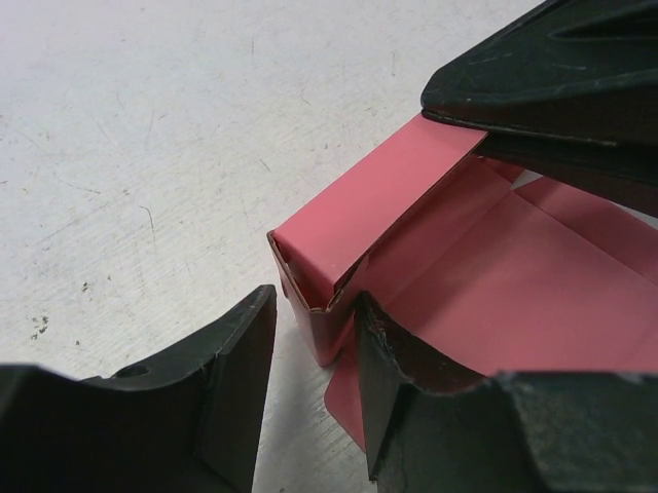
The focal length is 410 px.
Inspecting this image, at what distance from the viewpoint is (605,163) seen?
100 mm

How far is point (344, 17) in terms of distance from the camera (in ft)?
0.93

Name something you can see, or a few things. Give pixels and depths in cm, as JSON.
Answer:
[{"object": "paper box", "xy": [327, 268], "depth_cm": 9.7}]

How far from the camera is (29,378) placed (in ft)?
0.11

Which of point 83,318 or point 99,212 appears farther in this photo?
point 99,212

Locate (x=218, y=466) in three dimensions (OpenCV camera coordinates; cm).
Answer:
(-2.1, 4.2, 7.8)

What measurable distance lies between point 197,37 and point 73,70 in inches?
3.58

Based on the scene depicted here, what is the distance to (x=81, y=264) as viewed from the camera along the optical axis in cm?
20.4

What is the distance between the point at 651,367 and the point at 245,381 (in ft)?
0.51

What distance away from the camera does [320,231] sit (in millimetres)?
102

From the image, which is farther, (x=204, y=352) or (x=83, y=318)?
(x=83, y=318)

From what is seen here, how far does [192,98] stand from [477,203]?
7.34 inches

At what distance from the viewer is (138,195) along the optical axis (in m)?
0.22

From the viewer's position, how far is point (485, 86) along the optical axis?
0.11 meters

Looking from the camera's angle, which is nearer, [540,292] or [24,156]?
[540,292]

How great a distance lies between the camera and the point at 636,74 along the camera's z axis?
3.20 inches

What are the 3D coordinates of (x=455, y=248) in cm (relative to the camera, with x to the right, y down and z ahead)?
(5.9, -0.1, 18.5)

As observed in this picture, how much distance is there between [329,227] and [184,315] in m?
0.11
